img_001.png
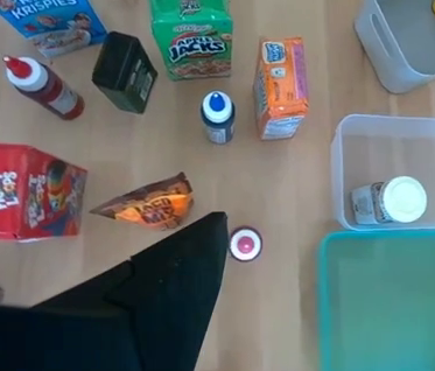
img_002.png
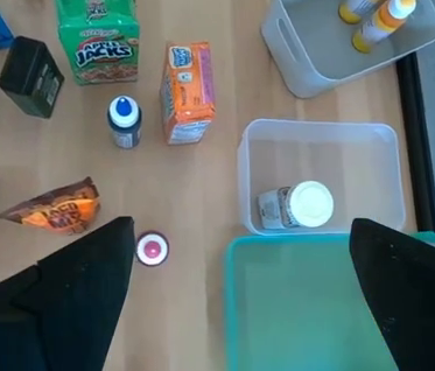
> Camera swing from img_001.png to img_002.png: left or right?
Right.
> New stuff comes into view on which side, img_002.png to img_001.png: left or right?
Left.
